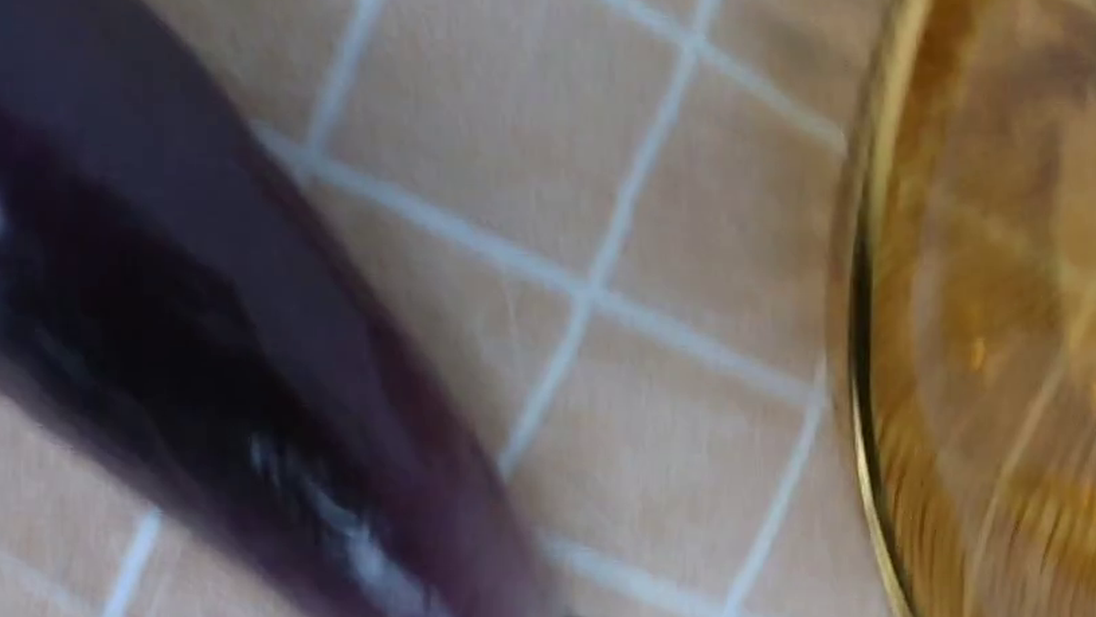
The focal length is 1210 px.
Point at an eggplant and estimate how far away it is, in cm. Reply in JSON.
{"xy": [94, 273], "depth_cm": 12.9}
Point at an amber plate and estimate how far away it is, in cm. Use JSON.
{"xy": [1063, 315], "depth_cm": 22.3}
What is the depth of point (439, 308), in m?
0.181
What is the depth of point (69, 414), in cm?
13.9
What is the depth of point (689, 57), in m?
0.186
